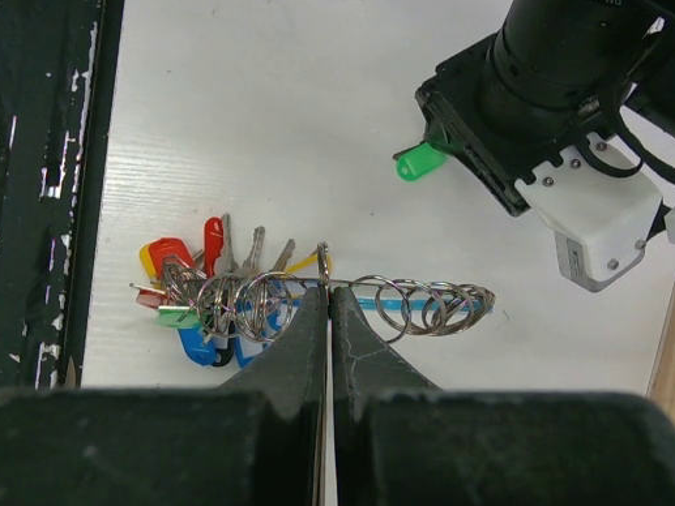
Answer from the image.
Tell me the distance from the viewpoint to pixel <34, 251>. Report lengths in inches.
I'd say 11.9 inches.
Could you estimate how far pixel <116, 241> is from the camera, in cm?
31.9 centimetres from the camera.
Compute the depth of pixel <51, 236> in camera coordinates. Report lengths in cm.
Estimated at 30.5 centimetres.
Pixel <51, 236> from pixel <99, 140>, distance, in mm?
Somewhere around 68 millimetres.
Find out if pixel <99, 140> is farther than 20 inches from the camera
nope
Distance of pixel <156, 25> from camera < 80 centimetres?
yep
